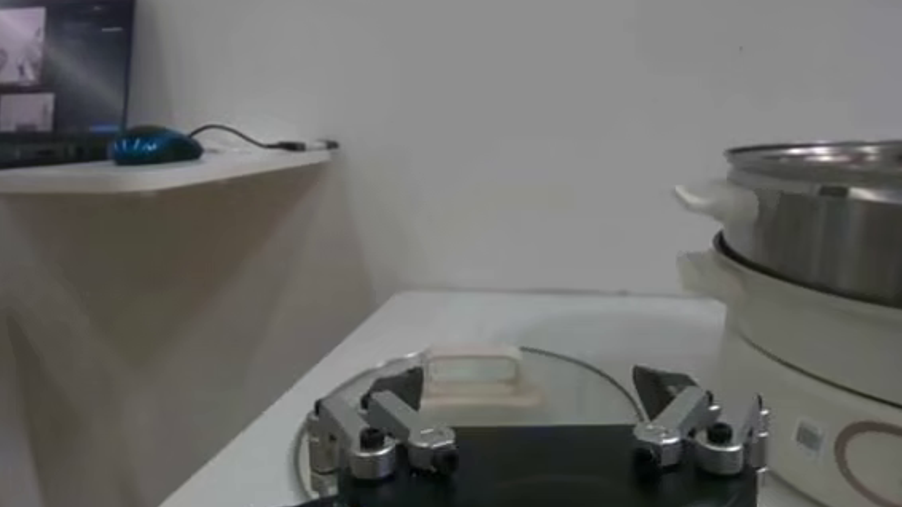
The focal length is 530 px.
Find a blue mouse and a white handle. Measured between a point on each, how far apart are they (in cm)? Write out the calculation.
Blue mouse: at (149, 145), depth ≈ 51.1 cm
White handle: at (714, 198), depth ≈ 34.8 cm
Difference across the image ≈ 49.5 cm
Depth difference = 51.1 - 34.8 = 16.3 cm
Total distance = sqrt(difference across the image^2 + depth difference^2) = sqrt(49.5^2 + 16.3^2) = 52.1 cm
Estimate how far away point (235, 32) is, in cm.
74.4
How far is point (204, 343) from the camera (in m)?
0.869
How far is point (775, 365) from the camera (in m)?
0.337
